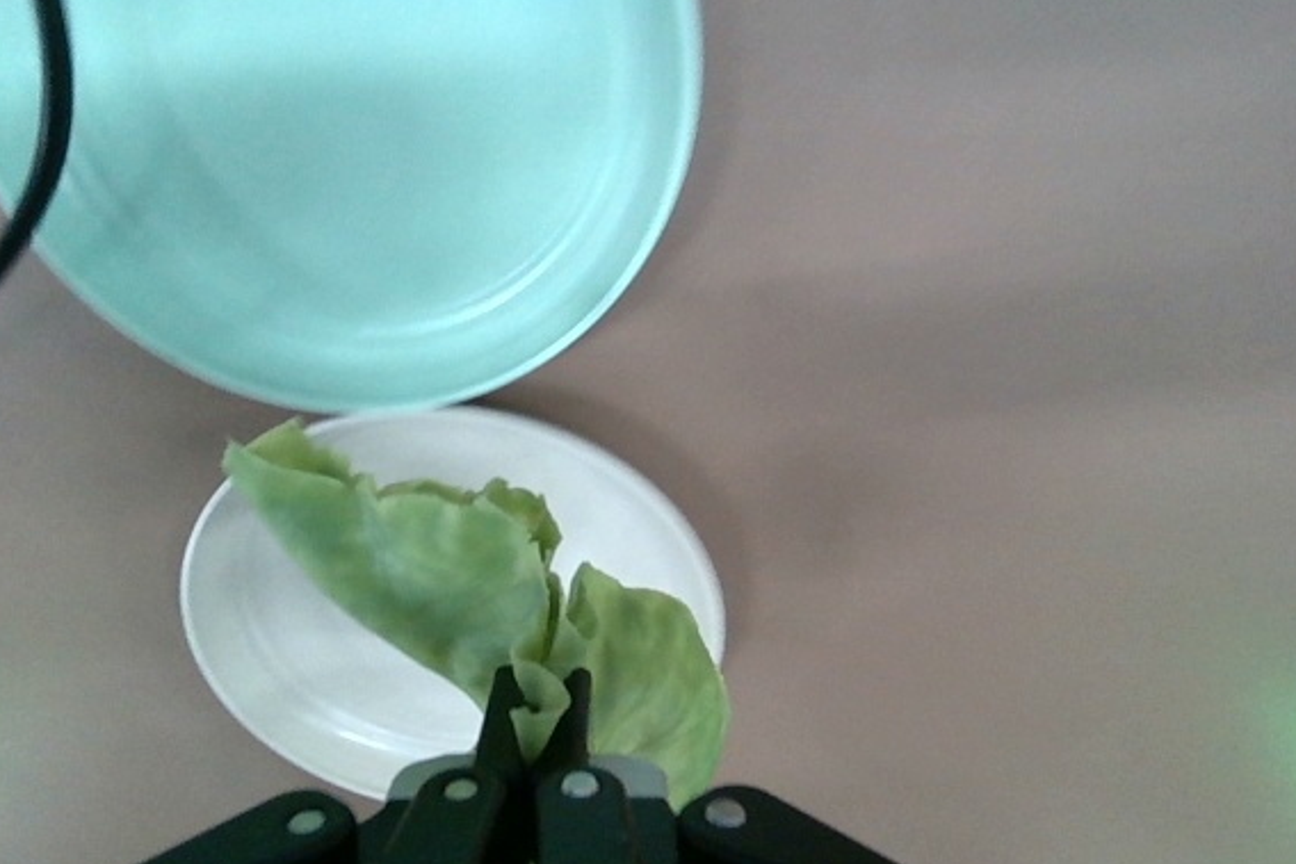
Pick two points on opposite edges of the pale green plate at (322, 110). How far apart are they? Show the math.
Physical size ~ 17.7 cm
Edge pixels: (71, 125), (697, 125)
Size in the image = 697 - 71 = 626 px
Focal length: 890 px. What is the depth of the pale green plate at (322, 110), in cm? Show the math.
Distance from the camera = focal length * physical size / size in the image = 890 * 17.7 / 626 = 25.2 cm
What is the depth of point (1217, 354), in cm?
29.2
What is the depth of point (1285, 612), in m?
0.344
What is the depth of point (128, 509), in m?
0.330
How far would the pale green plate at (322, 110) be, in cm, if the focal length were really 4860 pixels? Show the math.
Distance from the camera = focal length * physical size / size in the image = 4860 * 17.7 / 626 = 137.4 cm
